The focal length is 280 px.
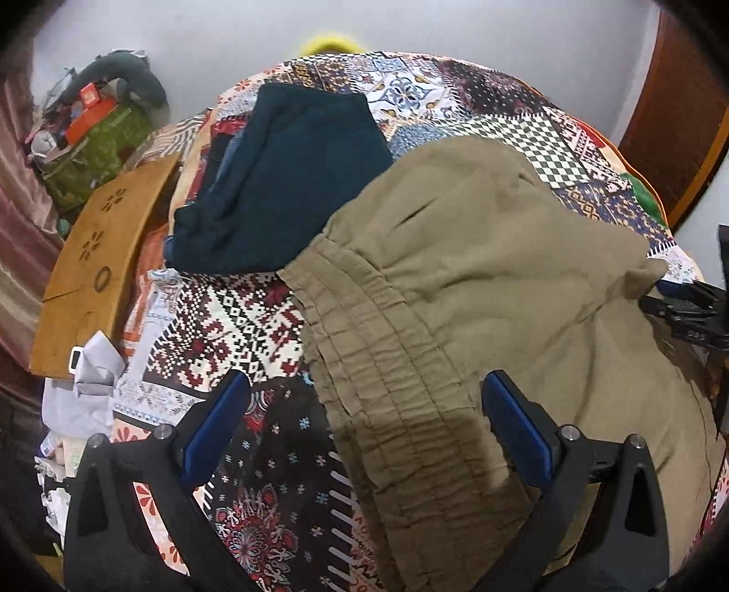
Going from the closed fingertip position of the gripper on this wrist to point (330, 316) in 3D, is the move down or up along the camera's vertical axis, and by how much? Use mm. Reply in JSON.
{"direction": "up", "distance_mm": 22}

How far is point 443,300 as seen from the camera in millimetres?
135

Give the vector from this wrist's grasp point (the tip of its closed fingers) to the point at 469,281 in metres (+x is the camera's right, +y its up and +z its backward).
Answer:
(0.054, 0.041, -0.008)

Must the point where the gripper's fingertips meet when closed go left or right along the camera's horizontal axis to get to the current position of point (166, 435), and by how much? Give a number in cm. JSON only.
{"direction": "left", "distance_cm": 5.8}

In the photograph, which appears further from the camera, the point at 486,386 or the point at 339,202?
the point at 339,202

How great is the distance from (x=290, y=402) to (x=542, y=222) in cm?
19.1

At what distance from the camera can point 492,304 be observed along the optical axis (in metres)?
0.132

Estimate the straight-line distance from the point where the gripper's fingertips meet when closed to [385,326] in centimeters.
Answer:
2.2

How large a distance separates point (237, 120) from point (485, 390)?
549 millimetres

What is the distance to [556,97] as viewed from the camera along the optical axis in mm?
1149

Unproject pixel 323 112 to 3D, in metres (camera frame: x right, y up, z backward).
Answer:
(-0.062, 0.268, -0.348)

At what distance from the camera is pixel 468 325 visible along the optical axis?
12.6 centimetres

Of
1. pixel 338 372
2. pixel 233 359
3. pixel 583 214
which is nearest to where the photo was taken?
pixel 338 372

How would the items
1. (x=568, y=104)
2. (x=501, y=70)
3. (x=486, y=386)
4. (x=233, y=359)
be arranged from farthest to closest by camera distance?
(x=568, y=104), (x=501, y=70), (x=233, y=359), (x=486, y=386)

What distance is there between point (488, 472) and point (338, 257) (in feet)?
0.499

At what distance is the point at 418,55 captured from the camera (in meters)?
0.505

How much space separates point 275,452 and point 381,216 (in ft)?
0.546

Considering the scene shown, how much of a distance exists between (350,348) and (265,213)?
0.201 metres

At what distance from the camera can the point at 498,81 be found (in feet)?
1.415

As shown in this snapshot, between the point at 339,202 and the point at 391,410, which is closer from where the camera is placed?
the point at 391,410

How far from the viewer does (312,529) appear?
3.84 inches

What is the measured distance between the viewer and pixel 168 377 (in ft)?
0.674

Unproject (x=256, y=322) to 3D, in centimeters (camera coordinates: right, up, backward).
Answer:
(-10.7, -2.9, -25.9)

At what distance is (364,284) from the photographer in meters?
0.160

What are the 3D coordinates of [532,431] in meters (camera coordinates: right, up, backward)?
(0.050, -0.041, -0.065)

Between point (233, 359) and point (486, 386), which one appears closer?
point (486, 386)

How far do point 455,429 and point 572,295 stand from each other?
0.358ft
